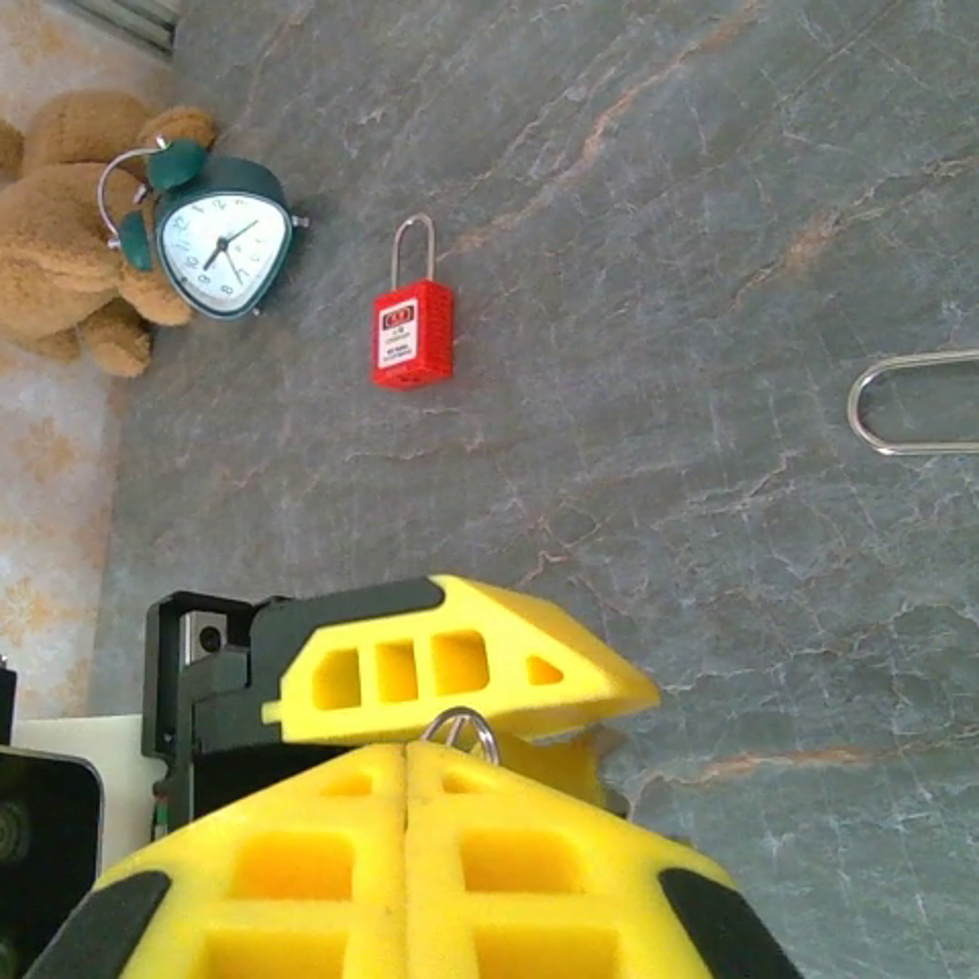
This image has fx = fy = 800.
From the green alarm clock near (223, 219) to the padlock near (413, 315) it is 160 millimetres.
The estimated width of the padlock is 40 millimetres.
